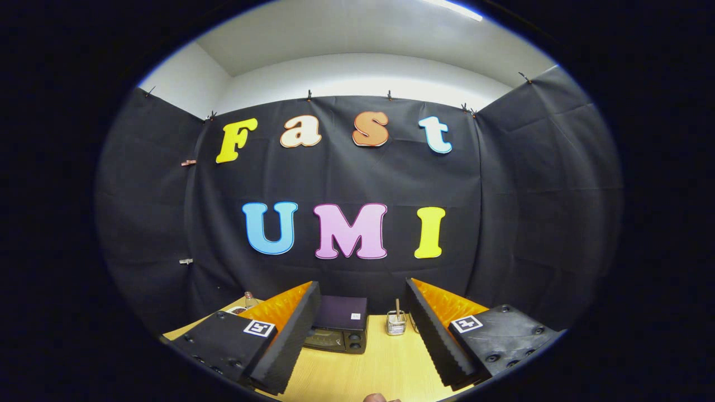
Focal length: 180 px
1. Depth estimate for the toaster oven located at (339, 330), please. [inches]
16.5 inches
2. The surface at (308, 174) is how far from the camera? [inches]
35.8 inches
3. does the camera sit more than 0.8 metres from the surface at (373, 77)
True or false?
true
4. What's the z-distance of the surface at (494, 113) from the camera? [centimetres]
86.9 centimetres
